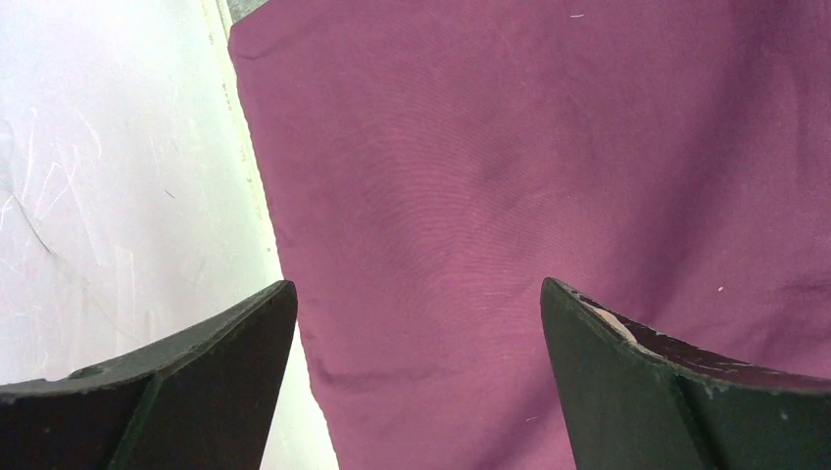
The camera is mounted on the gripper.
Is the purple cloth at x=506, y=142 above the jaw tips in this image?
yes
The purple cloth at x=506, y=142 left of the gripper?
no
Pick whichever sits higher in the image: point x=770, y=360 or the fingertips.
the fingertips
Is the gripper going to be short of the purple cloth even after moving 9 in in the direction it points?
no
